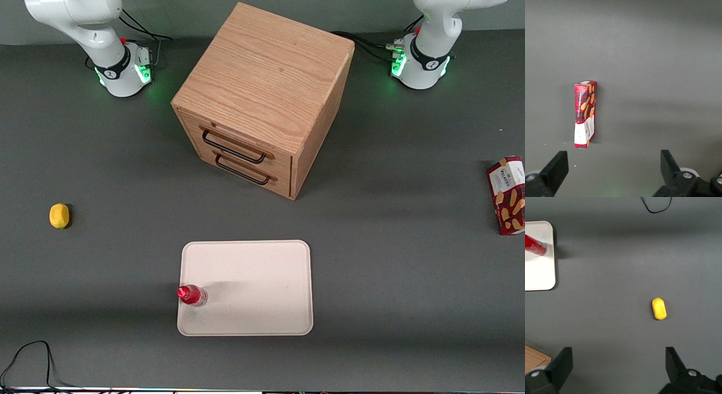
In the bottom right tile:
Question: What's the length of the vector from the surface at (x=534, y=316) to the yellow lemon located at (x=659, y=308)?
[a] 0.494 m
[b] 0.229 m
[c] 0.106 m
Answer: a

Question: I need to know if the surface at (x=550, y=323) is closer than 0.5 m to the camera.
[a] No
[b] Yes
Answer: a

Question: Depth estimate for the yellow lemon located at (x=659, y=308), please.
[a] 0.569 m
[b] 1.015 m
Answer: a

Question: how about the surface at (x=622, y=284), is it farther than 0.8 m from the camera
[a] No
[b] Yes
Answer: a

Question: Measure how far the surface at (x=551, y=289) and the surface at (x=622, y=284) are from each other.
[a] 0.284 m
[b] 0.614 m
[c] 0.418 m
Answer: a

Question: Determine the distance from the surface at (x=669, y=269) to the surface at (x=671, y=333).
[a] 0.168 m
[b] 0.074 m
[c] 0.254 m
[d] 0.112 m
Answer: c

